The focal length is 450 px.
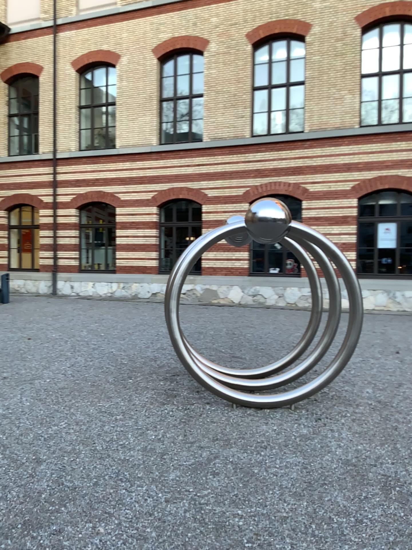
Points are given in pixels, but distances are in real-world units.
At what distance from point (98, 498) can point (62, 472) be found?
473mm

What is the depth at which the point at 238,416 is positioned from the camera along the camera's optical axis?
14.5ft

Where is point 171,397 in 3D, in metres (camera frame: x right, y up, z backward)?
(-0.36, -1.39, -4.93)

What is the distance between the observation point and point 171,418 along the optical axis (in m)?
4.32

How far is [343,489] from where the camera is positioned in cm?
308

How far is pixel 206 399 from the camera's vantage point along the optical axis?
4.89m

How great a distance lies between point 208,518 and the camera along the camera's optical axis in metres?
2.74

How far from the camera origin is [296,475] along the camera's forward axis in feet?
10.8

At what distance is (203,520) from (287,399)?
2.25 metres

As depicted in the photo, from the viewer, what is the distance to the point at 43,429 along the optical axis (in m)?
4.01

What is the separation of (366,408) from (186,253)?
244cm

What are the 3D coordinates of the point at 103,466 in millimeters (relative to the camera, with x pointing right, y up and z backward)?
(-755, -1457, -3355)

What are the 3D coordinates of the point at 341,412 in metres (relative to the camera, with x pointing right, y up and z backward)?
(1.35, -1.43, -4.52)

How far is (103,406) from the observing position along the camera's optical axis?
4609mm

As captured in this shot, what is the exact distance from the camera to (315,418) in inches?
172
